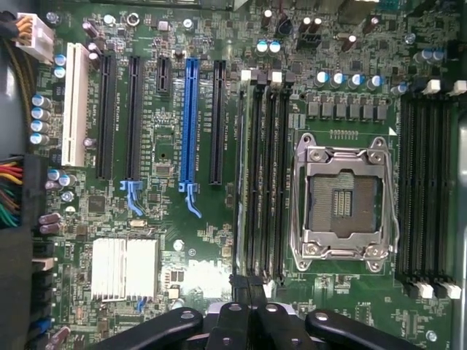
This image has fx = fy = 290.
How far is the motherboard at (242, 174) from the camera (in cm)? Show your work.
Real size ~ 30.6 cm
Edge pixels: (48, 174), (454, 174)
Size in the image = 454 - 48 = 406 px
Depth = focal length * real size / size in the image = 290 * 30.6 / 406 = 21.9 cm
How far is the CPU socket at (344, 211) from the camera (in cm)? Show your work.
Real size ~ 8.4 cm
Edge pixels: (343, 260), (346, 148)
Size in the image = sqrt((346 - 343)**2 + (260 - 148)**2) = 112 px
Depth = focal length * real size / size in the image = 290 * 8.4 / 112 = 21.8 cm
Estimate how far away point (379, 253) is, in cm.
21.4
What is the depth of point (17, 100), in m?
0.203
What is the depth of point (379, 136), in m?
0.219
